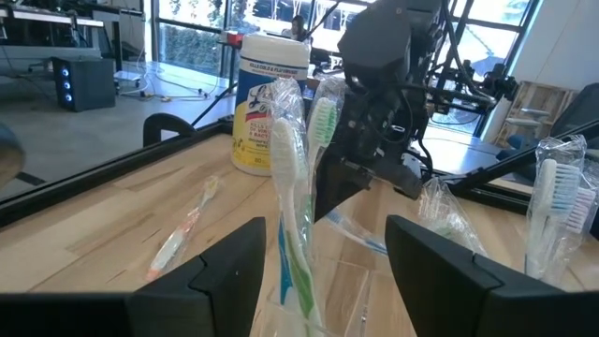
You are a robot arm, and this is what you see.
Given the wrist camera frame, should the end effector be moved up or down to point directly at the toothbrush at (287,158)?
up

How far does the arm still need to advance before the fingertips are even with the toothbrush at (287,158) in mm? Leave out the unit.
41

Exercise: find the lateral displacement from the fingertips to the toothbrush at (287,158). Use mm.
17 to the left

